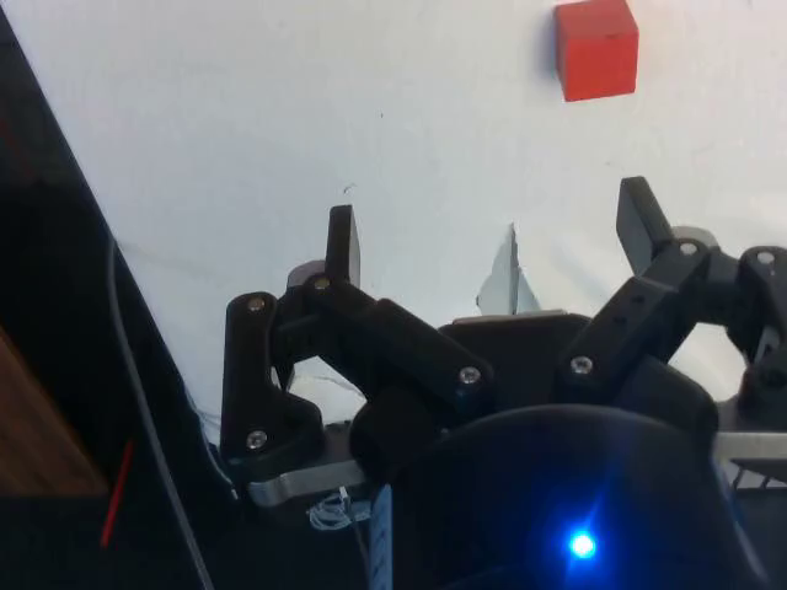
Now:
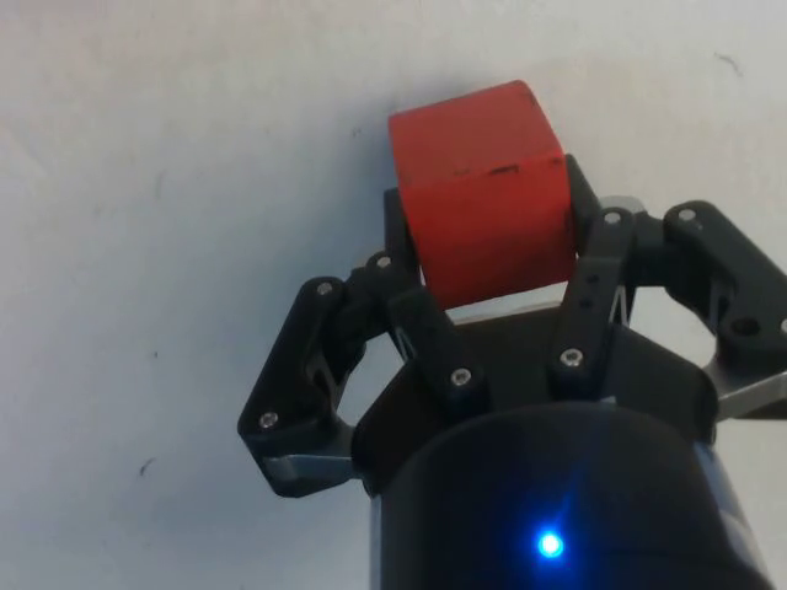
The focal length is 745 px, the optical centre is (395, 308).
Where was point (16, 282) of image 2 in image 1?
[324, 54]
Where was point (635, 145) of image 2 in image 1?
[687, 32]
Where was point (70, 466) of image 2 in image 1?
[306, 178]
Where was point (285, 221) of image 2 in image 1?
[483, 44]
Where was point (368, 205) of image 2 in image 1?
[532, 42]
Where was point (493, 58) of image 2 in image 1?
out of view
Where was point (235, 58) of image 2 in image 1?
out of view
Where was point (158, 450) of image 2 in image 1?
[360, 177]
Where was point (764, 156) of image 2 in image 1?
[756, 52]
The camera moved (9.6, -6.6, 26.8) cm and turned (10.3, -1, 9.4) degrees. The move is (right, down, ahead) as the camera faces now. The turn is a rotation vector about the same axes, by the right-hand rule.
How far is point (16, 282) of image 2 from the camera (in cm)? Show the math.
Same point in image 1: (324, 54)
Lens distortion: small
With the camera's turn undone = (324, 54) rotated by (-10.3, 1, -9.4) degrees = (312, 209)
Shift in x = 312 - 16 = 296 px
Pixels from centre = 312 - 395 = -83 px
Depth = (focal length * move right - pixels from centre * move ahead) / shift = (745 * 9.6 - (-83) * 26.8) / 296 = (7152 - (-2224.4)) / 296 = 9376.4 / 296 = 31.7 cm
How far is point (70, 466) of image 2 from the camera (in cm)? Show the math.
Same point in image 1: (306, 178)
Lens distortion: small
With the camera's turn undone = (306, 178) rotated by (-10.3, 1, -9.4) degrees = (311, 328)
Shift in x = 311 - 70 = 241 px
Pixels from centre = 311 - 395 = -84 px
Depth = (focal length * move right - pixels from centre * move ahead) / shift = (745 * 9.6 - (-84) * 26.8) / 241 = (7152 - (-2251.2)) / 241 = 9403.2 / 241 = 39.0 cm
